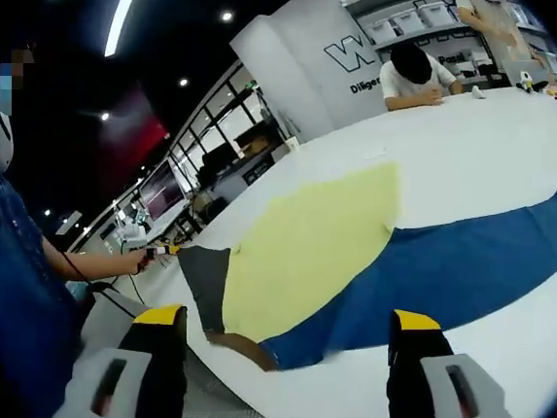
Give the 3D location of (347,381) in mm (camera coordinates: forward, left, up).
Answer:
(129, -63, -156)

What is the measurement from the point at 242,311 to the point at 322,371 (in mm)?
148

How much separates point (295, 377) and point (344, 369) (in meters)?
0.049

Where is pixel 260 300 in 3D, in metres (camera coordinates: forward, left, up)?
(0.279, 0.027, -0.134)

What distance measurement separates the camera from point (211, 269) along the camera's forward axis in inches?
15.79

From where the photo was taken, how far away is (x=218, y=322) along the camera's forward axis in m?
0.249

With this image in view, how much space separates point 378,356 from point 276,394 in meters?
0.105

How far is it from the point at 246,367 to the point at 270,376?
31mm

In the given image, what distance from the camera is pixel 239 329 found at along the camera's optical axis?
23.1cm

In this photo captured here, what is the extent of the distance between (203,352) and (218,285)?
149 millimetres

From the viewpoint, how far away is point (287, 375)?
0.153 m

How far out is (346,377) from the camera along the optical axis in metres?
0.134

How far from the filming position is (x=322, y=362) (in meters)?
0.160

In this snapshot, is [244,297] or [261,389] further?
[244,297]

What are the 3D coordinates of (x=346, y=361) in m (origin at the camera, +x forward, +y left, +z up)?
(0.152, -0.067, -0.149)

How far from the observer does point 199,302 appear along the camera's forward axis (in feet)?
0.981

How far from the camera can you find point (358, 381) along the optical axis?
12.6cm

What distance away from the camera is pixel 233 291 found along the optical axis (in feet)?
1.036
